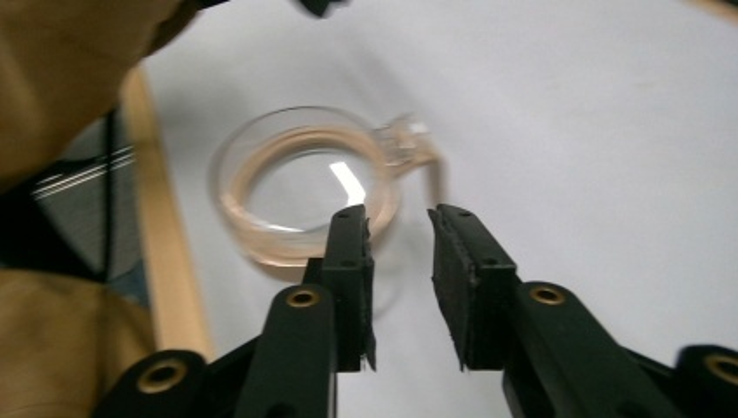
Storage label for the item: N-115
<question>From this vantage point, how far off is the spot at pixel (697, 121)? Report lengths in millimeters. No need to be exact.</question>
<answer>286</answer>
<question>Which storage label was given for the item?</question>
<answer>The storage label given was N-115.</answer>
<question>Nearer to camera: the spot at pixel (251, 96), or the spot at pixel (512, 129)?</question>
<answer>spot at pixel (512, 129)</answer>
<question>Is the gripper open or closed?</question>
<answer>It is partly open.</answer>
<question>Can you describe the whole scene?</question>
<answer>A white tabletop with a light wooden edge fills most of the view, and a round, clear object with a tan band sits on it. Two black gripper fingers reach in from the bottom, and blurry brown shapes are at the left. The picture is somewhat blurred.</answer>
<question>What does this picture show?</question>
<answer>A black two-fingered gripper is over a white surface, near a round clear object with a tan band around it.</answer>
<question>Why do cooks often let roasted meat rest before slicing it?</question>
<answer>Resting helps the meat keep more of its juices when it is cut.</answer>
<question>Report the depth value at the point seen at (300, 187). Report lengths in millimeters. No need to be exact.</question>
<answer>288</answer>
